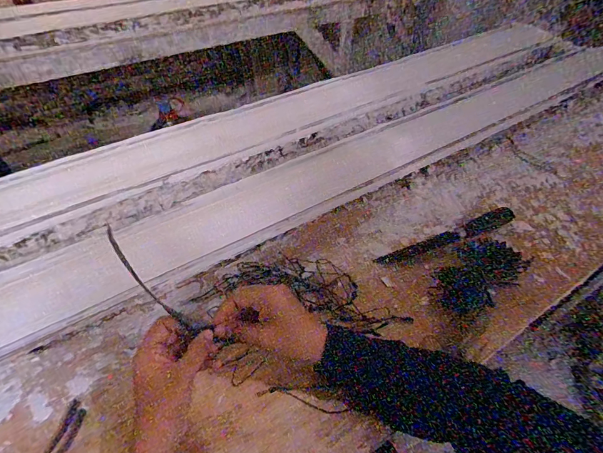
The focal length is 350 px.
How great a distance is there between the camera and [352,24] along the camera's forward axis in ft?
5.340

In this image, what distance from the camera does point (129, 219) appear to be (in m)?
0.579

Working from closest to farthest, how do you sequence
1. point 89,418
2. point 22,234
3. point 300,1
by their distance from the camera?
1. point 89,418
2. point 22,234
3. point 300,1

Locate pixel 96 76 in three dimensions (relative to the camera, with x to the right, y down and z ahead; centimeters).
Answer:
(-68.0, -49.7, 117.7)

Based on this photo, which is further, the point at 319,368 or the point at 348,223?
the point at 348,223

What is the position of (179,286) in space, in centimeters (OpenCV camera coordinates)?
(-17.1, 8.5, 49.9)

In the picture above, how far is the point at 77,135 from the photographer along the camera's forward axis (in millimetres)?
1152

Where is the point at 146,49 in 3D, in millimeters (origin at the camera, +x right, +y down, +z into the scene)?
(-557, -638, 1275)

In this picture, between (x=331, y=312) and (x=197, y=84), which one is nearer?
(x=331, y=312)

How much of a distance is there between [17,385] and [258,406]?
0.279m

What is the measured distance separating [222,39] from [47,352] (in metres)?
1.325

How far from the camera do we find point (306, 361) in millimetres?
434

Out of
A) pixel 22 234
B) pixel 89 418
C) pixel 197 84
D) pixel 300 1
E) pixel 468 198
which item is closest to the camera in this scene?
pixel 89 418

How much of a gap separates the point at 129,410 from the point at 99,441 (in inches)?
1.47

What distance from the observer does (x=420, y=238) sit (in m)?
0.571

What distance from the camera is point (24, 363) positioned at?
423 mm

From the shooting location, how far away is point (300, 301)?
1.590 feet

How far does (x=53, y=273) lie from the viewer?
1.587 feet

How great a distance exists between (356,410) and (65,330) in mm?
374

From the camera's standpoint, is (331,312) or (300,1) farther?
(300,1)

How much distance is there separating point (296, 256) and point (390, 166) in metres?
0.276

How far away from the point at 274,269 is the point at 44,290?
0.309 metres

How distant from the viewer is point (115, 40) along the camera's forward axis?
47.59 inches
